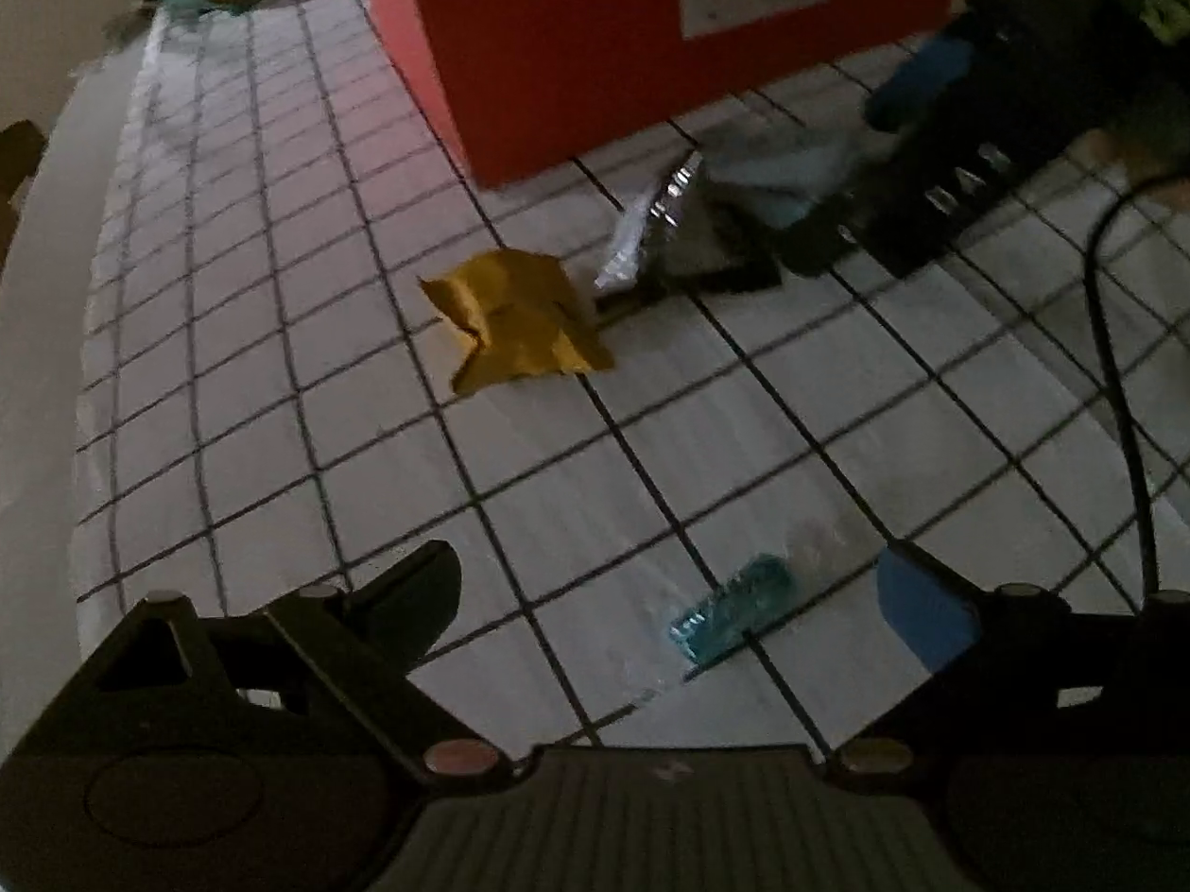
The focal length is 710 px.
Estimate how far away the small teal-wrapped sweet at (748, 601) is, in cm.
17.9
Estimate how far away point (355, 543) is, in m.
0.20
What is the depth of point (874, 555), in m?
0.18
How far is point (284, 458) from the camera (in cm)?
21.9
